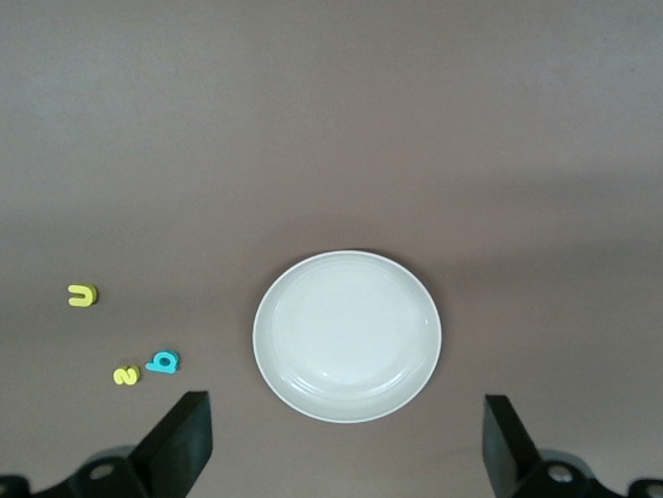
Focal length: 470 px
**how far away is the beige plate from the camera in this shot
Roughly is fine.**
approximately 51 cm

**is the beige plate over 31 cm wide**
no

